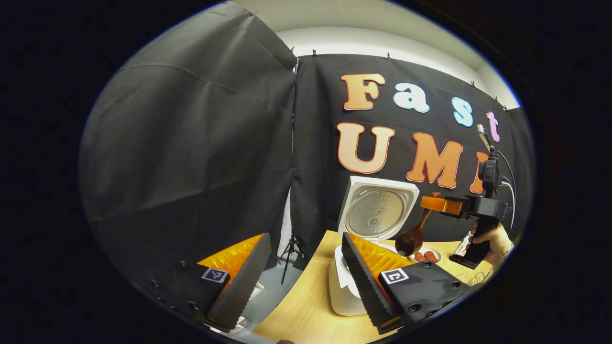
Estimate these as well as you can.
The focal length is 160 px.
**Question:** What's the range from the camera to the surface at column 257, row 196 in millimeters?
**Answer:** 724 mm

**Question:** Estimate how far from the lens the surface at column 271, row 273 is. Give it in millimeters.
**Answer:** 1179 mm

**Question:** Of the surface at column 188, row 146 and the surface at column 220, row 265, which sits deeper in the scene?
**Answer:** The surface at column 188, row 146

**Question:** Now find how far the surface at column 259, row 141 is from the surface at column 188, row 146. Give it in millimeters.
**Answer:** 359 mm

